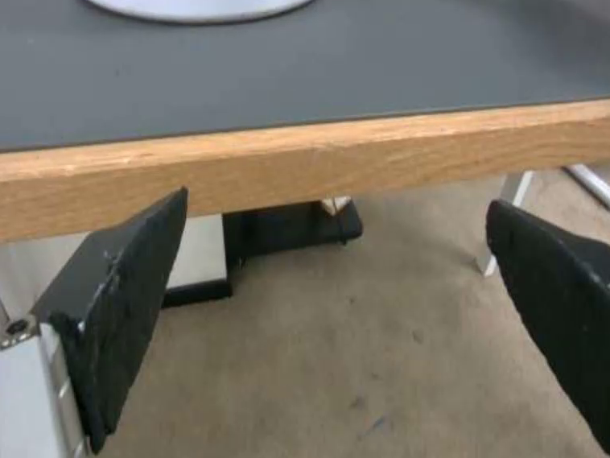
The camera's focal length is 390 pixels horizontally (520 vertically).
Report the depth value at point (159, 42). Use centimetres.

Around 21.6 cm.

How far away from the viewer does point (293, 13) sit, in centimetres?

Around 26.1 cm.

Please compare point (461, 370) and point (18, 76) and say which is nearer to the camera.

Point (18, 76).

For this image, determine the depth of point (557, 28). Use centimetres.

Around 27.3 cm.

